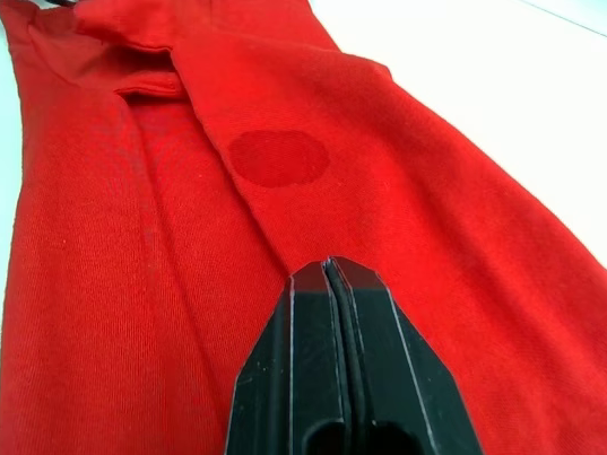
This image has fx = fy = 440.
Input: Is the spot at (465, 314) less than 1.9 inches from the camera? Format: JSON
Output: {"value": false}
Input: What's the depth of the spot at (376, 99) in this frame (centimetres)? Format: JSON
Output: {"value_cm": 14.6}
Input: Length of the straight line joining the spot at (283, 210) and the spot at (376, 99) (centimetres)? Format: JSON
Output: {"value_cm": 5.2}
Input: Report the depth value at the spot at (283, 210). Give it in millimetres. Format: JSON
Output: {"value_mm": 126}
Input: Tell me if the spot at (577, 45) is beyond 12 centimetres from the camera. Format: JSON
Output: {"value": true}
